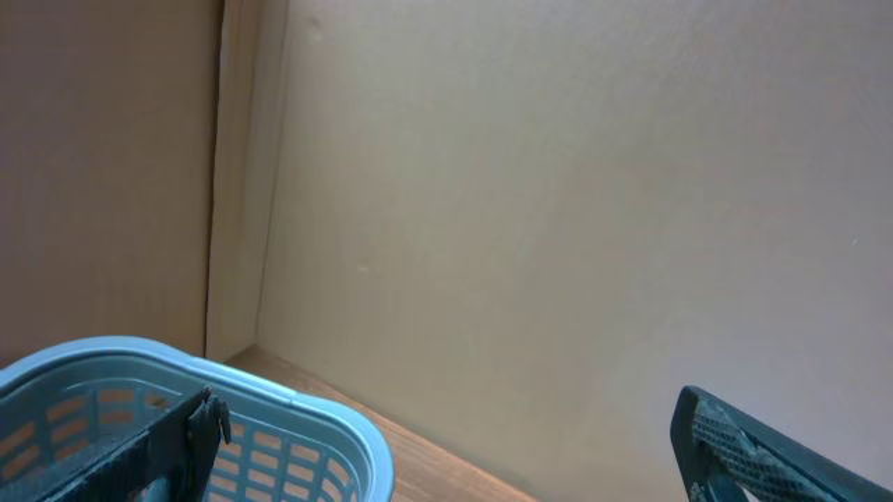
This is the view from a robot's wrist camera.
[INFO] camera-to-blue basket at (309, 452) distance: 16.4 inches.
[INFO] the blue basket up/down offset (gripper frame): 10.9 inches down.
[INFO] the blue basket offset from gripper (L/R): 5.0 inches to the left.
